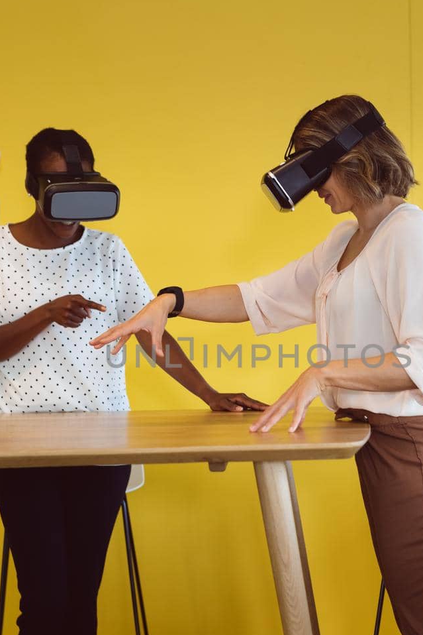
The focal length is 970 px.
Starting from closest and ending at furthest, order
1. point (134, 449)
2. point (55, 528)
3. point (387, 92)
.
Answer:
point (134, 449) < point (55, 528) < point (387, 92)

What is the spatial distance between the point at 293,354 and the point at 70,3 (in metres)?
1.32

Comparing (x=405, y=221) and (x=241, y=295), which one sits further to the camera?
(x=241, y=295)

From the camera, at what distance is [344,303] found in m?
1.98

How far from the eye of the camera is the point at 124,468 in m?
2.40

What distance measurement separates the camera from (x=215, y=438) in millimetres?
1749

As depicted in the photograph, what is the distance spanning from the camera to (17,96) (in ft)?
10.4

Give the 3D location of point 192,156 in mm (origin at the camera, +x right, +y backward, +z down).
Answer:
(-58, -3140, -514)

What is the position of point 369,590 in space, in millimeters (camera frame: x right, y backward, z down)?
(508, -3081, 877)

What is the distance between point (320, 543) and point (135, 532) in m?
0.60

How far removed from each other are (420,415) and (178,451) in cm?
56

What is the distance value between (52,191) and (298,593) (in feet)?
3.13

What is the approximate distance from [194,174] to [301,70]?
47 centimetres

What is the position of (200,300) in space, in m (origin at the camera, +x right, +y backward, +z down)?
(-0.03, -2.32, -0.04)

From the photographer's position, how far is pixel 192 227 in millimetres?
3138

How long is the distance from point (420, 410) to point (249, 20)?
1675mm

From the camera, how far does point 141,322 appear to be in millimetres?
2108

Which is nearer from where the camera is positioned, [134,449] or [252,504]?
[134,449]

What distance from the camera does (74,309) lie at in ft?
6.96

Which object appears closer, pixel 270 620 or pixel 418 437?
pixel 418 437

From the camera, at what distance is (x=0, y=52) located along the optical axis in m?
3.18

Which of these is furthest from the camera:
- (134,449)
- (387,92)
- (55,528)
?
(387,92)

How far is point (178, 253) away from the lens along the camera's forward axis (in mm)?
3141
